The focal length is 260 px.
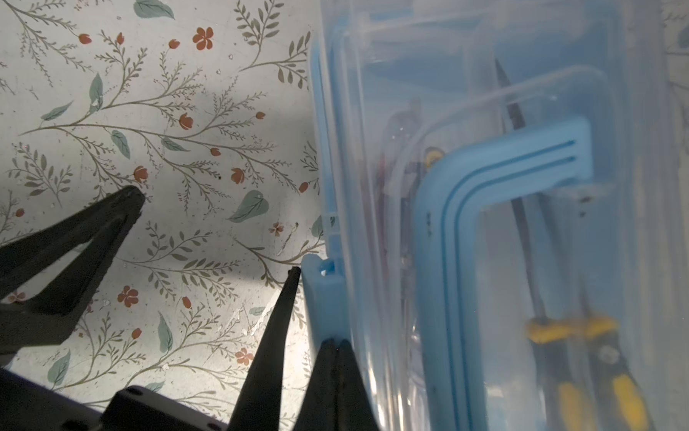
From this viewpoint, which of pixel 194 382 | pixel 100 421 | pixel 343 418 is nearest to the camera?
pixel 343 418

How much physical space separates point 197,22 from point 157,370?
0.861ft

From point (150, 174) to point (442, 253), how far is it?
223mm

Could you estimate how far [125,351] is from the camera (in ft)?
0.689

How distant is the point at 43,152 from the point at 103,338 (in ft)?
0.488

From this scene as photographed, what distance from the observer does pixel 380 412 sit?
0.433 feet

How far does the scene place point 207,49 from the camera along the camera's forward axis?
192mm

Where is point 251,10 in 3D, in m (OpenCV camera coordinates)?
(-0.071, -0.146, 0.190)

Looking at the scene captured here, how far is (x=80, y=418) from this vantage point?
0.088 m

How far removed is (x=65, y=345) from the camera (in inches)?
8.24

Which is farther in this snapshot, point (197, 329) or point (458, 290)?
point (197, 329)

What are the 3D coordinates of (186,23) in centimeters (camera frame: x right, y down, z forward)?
(-12.1, -13.8, 19.0)

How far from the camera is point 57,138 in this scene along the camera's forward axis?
7.72 inches

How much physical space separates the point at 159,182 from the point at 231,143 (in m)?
0.064

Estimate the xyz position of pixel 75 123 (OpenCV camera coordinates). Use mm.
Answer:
(-213, -68, 195)

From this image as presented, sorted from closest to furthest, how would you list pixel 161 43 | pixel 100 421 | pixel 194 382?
pixel 100 421 < pixel 161 43 < pixel 194 382

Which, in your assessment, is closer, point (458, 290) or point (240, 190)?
point (458, 290)

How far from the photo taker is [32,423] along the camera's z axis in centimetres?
7.5

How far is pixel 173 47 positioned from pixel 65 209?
0.492ft

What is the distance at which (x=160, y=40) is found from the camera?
19.1 cm

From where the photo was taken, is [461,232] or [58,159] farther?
[58,159]

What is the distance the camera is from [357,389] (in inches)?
2.78

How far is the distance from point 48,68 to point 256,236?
0.668 ft
